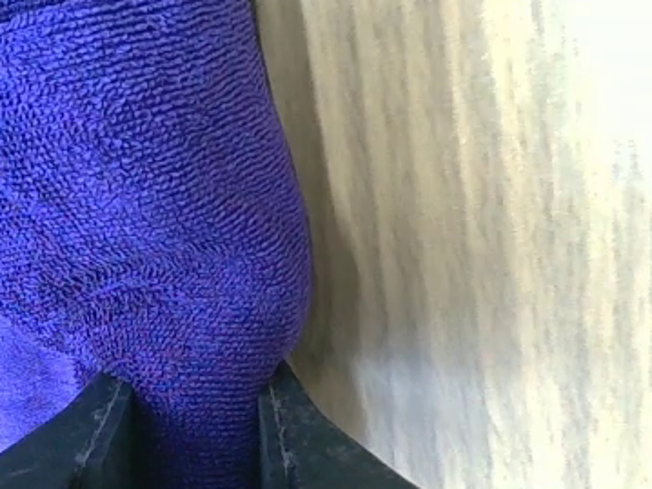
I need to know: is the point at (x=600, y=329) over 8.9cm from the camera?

Yes.

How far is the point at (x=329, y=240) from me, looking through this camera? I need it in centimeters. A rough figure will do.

Its depth is about 14cm.

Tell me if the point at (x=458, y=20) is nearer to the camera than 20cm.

Yes.

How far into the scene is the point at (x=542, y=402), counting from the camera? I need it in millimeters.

It's 149mm away.

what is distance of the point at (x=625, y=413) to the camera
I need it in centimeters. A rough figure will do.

15cm.

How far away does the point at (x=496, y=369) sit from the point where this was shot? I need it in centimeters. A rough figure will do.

Depth: 15cm.

